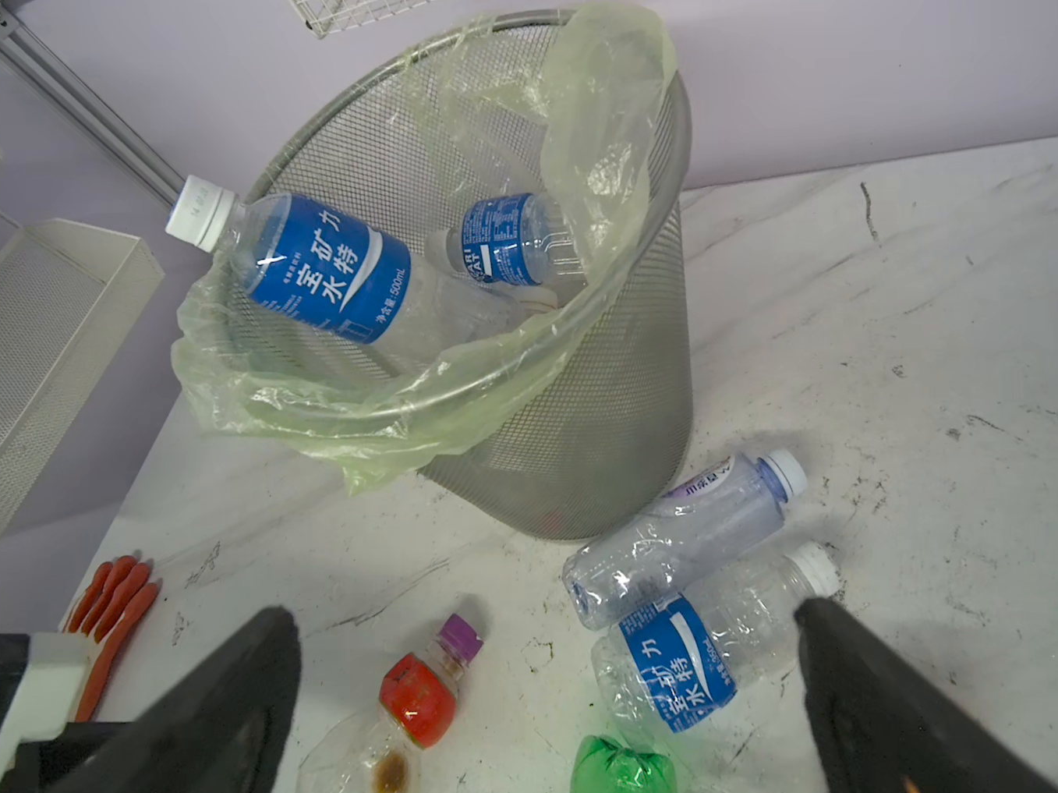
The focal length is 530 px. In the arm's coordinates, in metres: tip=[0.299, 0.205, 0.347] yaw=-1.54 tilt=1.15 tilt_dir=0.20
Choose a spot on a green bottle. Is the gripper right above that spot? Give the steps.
Green bottle: pixel (620, 780)
Going straight down, the gripper lands at: (712, 712)
Error right in the image: about -0.056 m
Error up in the image: about -0.029 m
Image right, in the arm's axes = (cos(yaw), sin(yaw)) = (cos(-1.54), sin(-1.54)) = (0.031, -1.000)
Image up, in the arm's axes = (-sin(yaw), cos(yaw)) = (1.000, 0.031)
Move = error right * image right + error up * image up = -0.056 * (0.031, -1.000) + (-0.029) * (1.000, 0.031) = (-0.031, 0.055) m
Target = tip + move = (0.299, 0.205) + (-0.031, 0.055) = (0.268, 0.260) m
Length of the move = sqrt((-0.031)^2 + 0.055^2) = 0.063 m
Lined up (within 0.02 m)? 0.063 >= 0.02, so no
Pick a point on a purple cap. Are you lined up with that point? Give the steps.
Purple cap: pixel (458, 637)
Going straight down, the gripper lands at: (712, 712)
Error right in the image: about -0.176 m
Error up in the image: about 0.048 m
Image right, in the arm's axes = (cos(yaw), sin(yaw)) = (cos(-1.54), sin(-1.54)) = (0.031, -1.000)
Image up, in the arm's axes = (-sin(yaw), cos(yaw)) = (1.000, 0.031)
Move = error right * image right + error up * image up = -0.176 * (0.031, -1.000) + 0.048 * (1.000, 0.031) = (0.043, 0.177) m
Target = tip + move = (0.299, 0.205) + (0.043, 0.177) = (0.342, 0.382) m
Length of the move = sqrt(0.043^2 + 0.177^2) = 0.182 m
Lined up (within 0.02 m)? 0.182 >= 0.02, so no
